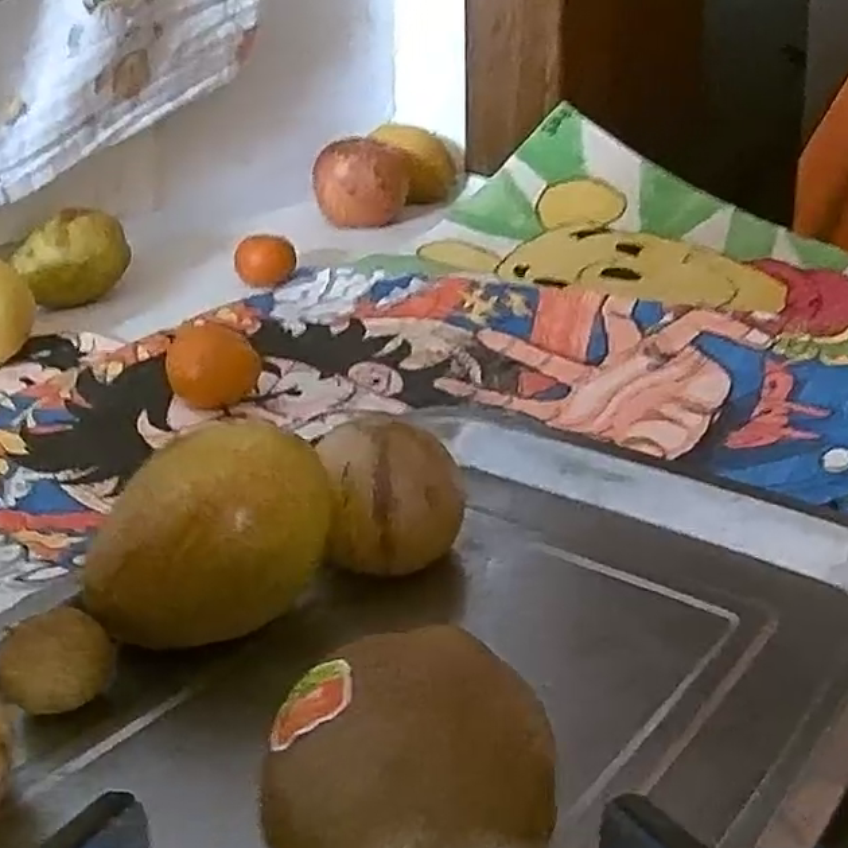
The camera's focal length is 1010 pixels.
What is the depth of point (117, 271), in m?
0.515
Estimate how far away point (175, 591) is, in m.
0.247
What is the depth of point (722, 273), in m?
0.536
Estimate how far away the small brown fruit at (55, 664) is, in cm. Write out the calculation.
Physical span: about 2.6 cm
Edges: (28, 616), (79, 708)
Span in pixels = sqrt((79 - 28)^2 + (708 - 616)^2) = 105 px
Depth = focal length * physical span / span in pixels = 1010 * 2.6 / 105 = 25.0 cm
